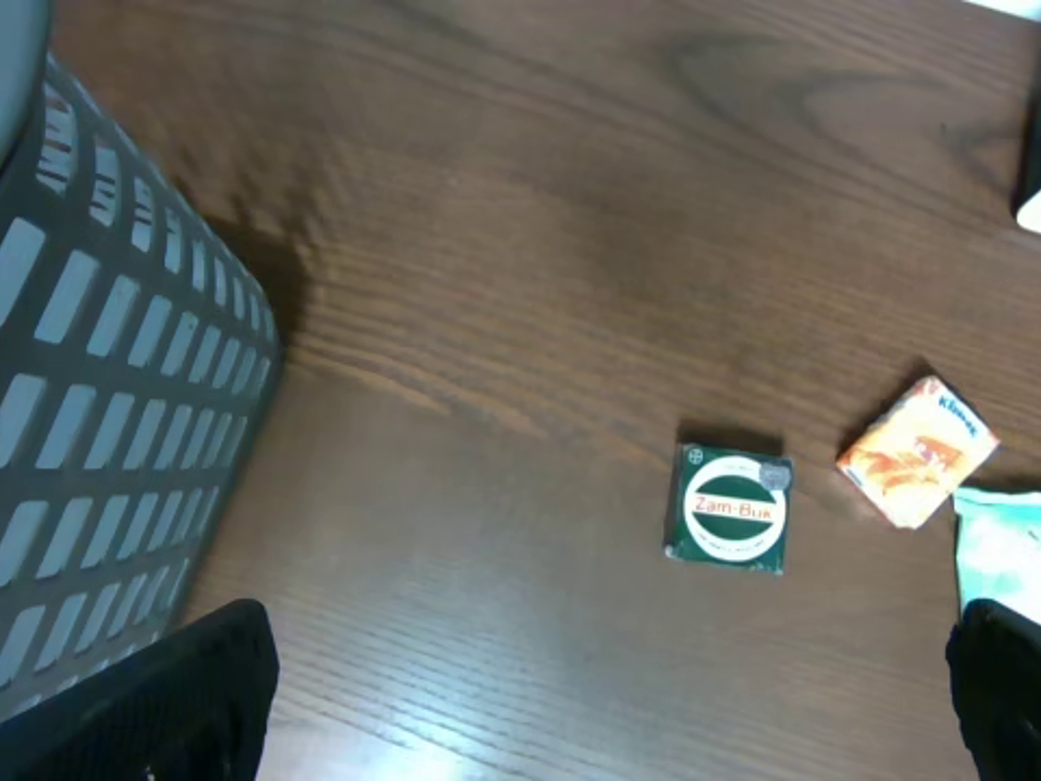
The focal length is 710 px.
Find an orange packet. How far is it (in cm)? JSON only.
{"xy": [927, 445], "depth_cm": 38.9}
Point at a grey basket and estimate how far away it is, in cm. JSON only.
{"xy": [92, 337], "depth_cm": 21.2}
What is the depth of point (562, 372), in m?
0.41
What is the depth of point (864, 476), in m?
0.39
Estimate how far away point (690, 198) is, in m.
0.43
